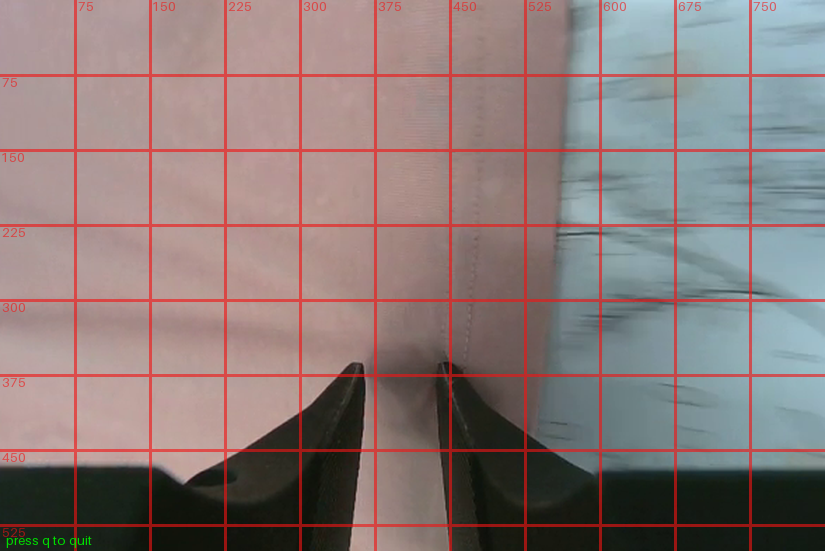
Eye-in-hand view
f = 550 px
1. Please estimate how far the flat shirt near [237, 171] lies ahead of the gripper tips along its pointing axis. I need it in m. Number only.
0.057
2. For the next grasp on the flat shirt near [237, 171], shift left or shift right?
left
